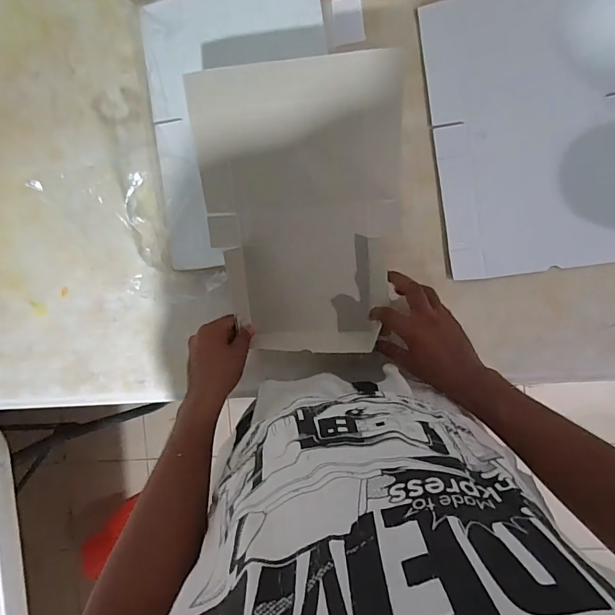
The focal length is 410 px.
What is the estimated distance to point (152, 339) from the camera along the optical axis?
0.583 metres

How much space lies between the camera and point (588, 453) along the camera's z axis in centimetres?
37.8

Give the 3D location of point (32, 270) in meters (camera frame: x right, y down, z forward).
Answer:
(-0.415, -0.057, 0.609)

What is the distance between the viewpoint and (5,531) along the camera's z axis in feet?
2.099

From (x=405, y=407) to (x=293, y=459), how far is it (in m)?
0.114

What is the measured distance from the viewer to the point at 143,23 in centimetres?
51.6

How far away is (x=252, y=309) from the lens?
1.762 ft

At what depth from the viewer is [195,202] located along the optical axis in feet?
1.755

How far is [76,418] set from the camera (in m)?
1.108

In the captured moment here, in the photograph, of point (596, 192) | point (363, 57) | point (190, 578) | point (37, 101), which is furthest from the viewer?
point (37, 101)

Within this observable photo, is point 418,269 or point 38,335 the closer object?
point 418,269

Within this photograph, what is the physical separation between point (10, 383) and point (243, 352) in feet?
1.311

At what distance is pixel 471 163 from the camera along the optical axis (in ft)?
1.680

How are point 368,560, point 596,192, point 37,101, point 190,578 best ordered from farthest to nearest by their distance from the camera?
point 37,101, point 596,192, point 190,578, point 368,560

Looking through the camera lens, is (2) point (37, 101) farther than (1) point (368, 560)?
Yes

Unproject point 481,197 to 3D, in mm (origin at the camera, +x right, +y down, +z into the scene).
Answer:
(220, -139, 515)

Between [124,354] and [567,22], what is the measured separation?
0.701 metres

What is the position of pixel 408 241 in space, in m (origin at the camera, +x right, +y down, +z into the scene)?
(0.130, -0.087, 0.527)

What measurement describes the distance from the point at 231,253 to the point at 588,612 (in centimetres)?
45.1

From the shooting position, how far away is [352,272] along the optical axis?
0.514m

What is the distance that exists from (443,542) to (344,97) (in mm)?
410

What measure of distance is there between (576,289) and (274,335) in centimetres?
37.9

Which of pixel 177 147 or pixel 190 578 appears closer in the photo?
pixel 190 578
